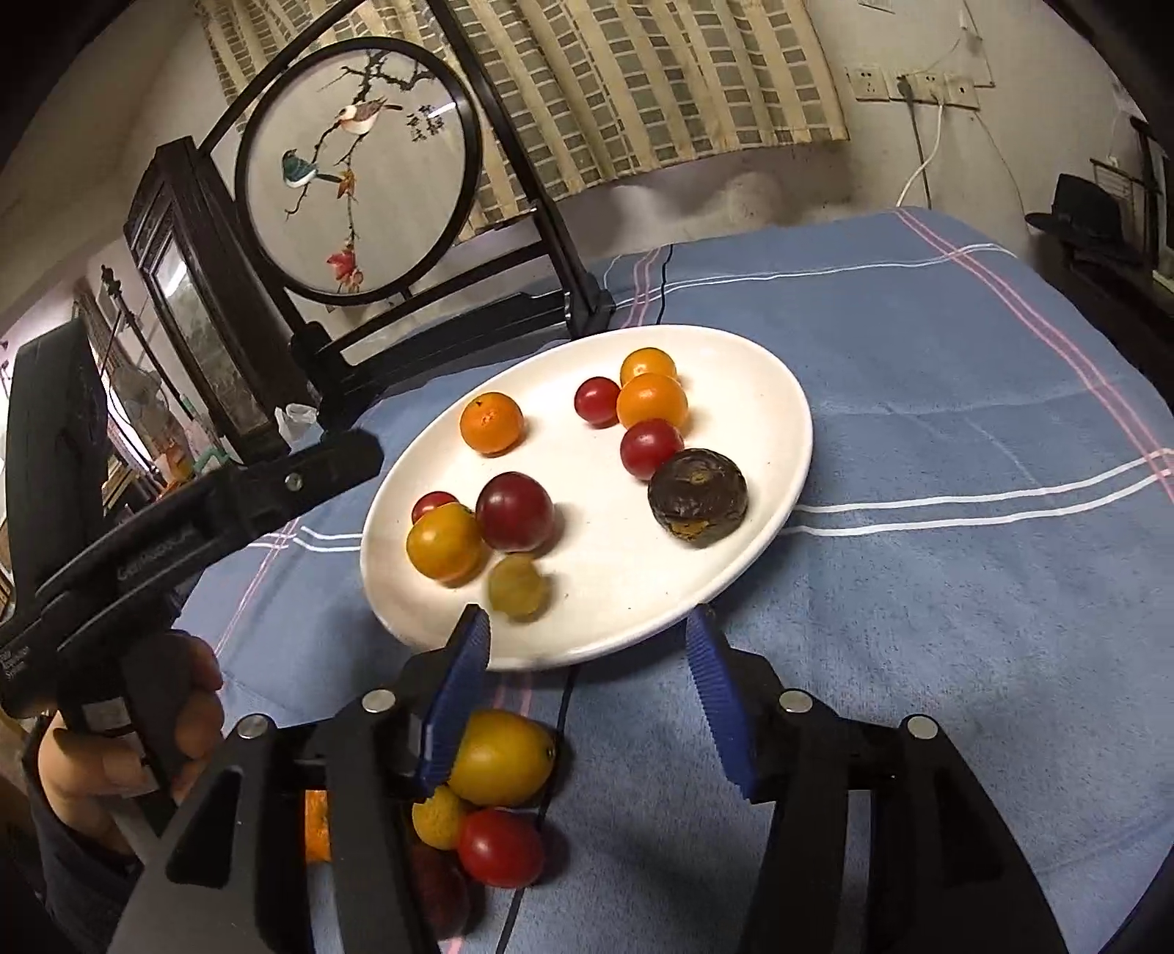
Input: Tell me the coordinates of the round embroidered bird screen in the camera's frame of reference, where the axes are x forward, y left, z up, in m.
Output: (0.319, 0.223, 0.307)
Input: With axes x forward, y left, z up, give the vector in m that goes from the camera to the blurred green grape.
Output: (0.186, 0.031, -0.036)
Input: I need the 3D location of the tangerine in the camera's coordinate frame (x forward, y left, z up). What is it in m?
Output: (0.290, 0.064, 0.052)
